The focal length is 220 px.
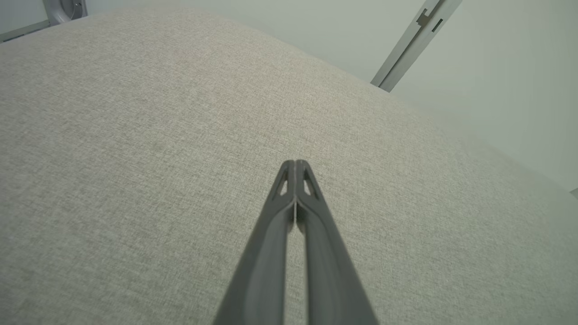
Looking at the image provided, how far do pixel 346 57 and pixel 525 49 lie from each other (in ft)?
1.590

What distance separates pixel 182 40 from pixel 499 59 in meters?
0.805

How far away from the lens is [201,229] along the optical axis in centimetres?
13.9

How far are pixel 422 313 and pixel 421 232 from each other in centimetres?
6.8

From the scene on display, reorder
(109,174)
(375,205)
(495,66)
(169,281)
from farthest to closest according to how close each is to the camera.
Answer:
1. (495,66)
2. (375,205)
3. (109,174)
4. (169,281)

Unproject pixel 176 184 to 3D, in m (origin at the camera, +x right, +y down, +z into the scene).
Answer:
(-0.078, 0.021, 0.149)

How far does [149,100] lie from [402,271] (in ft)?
0.828

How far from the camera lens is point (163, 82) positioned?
0.207 meters

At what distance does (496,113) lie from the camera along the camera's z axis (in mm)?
695

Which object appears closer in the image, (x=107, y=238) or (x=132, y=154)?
(x=107, y=238)

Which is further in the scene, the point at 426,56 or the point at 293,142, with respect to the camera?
the point at 426,56

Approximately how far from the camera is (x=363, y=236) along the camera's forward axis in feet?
0.580

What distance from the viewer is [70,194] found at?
4.89 inches

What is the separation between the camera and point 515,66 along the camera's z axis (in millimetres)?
596

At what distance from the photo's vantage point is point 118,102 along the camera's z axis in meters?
0.175

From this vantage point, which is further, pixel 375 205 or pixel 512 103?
pixel 512 103

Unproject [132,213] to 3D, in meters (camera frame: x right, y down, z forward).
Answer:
(-0.096, 0.036, 0.130)

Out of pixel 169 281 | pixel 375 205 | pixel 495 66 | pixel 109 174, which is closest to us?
pixel 169 281

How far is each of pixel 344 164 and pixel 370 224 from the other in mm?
61

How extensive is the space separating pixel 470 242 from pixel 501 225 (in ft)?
0.247

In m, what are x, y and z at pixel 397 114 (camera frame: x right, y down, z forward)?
(0.168, -0.062, 0.344)

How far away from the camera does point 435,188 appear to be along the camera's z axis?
24.8cm

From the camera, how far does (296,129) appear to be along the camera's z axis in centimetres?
22.8
